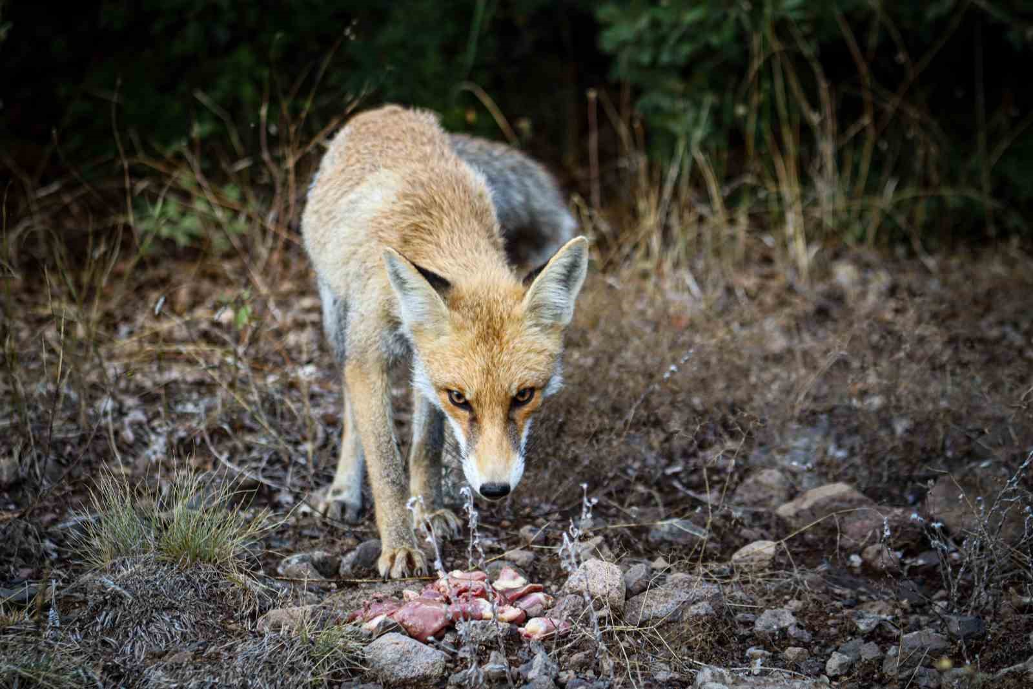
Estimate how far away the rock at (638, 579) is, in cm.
362.7
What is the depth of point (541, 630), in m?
3.252
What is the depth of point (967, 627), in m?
3.312
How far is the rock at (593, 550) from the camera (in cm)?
384.8
